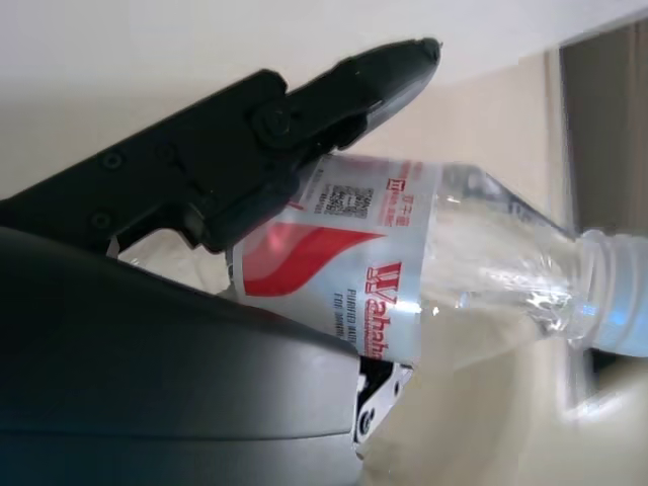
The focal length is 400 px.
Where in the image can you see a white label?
[353,252]

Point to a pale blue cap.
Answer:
(623, 330)

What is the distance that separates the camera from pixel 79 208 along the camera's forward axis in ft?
0.222

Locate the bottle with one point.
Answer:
[455, 263]

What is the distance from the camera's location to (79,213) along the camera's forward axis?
0.222 feet
